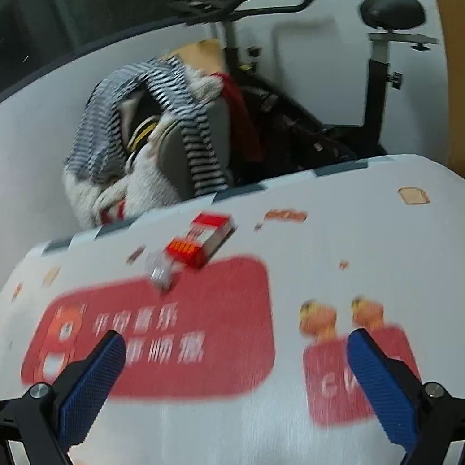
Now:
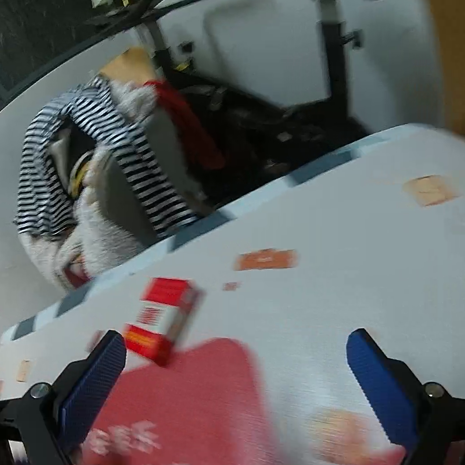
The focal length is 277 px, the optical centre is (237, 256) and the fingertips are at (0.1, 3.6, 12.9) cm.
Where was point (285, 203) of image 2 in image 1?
[309, 186]
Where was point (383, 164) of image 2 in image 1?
[384, 174]
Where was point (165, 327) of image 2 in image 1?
[205, 244]
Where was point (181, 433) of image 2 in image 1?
[199, 313]
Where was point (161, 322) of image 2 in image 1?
[202, 240]
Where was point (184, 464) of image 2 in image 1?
[196, 334]
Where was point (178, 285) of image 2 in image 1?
[223, 217]
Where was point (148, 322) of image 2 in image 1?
[192, 239]
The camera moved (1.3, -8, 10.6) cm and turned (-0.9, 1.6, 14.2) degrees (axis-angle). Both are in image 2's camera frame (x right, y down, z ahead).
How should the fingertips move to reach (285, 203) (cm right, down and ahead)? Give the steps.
Same point in image 1: (309, 186)
Lens distortion: too large to triangulate
Depth by eye ~ 31.2 cm
Right of the camera ~ 5.6 cm
Down from the camera ~ -6.1 cm
Offset = (right, down, depth) - fingertips = (5.6, -6.1, 31.2) - (0.1, 3.6, 12.9) = (5.5, -9.7, 18.3) cm
Between the fingers? no
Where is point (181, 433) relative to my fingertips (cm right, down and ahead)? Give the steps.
Same point in image 1: (199, 313)
Lens distortion: too large to triangulate
Depth by eye ~ 18.8 cm
Right of the camera ~ -4.5 cm
Down from the camera ~ 14.3 cm
Offset = (right, down, depth) - fingertips = (-4.5, 14.3, 18.8) - (0.1, 3.6, 12.9) = (-4.6, 10.7, 5.9) cm
Between the fingers? no
